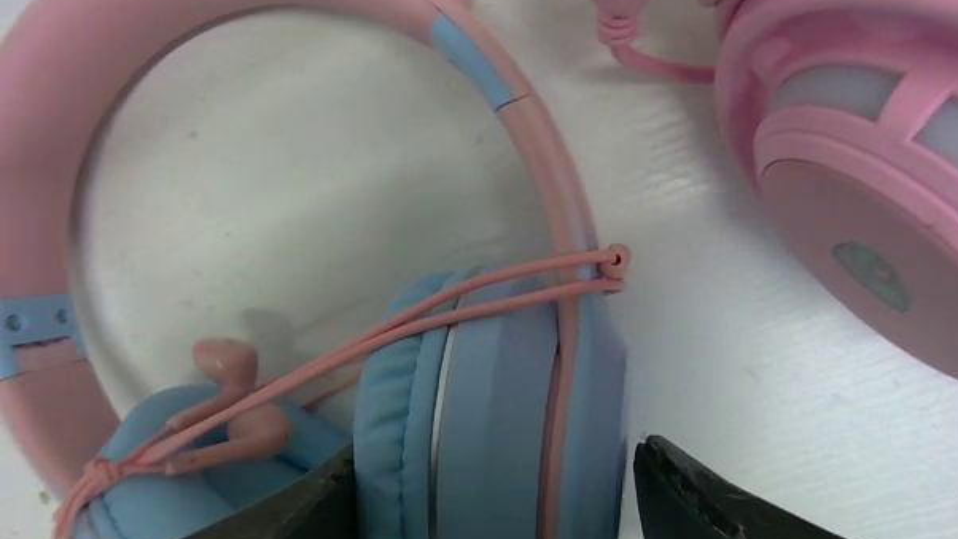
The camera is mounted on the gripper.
Check whether the light blue ear cup @ <147, 512> sits less than 0.16 meters away from the jaw tips. (Y/N)
Y
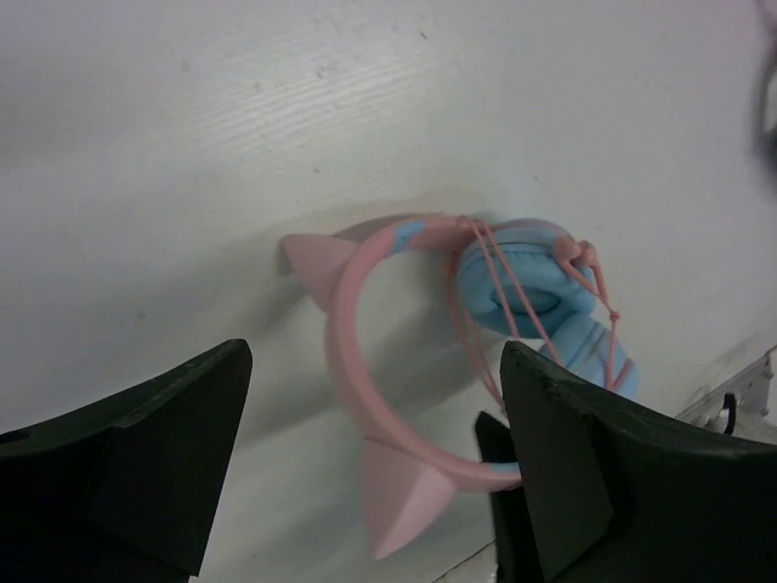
Check whether the pink cat ear @ <406, 492> sits less than 0.063 meters away from the jaw tips. (Y/N)
N
